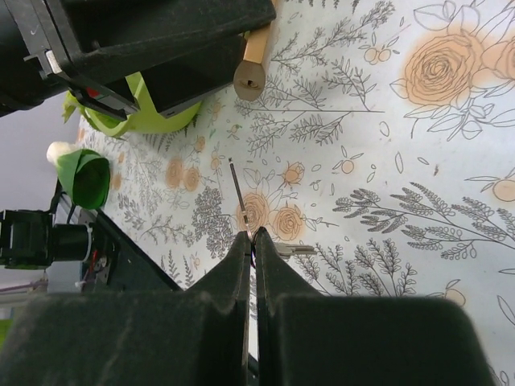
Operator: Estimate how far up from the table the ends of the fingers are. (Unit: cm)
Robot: 8.6 cm
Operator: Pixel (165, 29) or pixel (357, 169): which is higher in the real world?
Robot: pixel (165, 29)
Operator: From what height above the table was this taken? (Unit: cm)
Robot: 19.1 cm
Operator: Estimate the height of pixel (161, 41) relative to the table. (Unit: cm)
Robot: 13.9 cm
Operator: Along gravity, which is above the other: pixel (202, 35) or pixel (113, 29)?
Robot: pixel (113, 29)
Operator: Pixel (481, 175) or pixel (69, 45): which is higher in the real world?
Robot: pixel (69, 45)
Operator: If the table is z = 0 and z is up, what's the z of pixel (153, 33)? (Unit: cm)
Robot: 14.0 cm
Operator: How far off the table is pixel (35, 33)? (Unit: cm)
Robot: 17.4 cm
